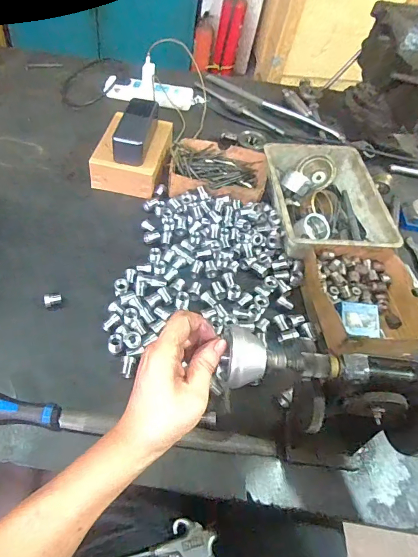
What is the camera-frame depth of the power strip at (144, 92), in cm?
87.3
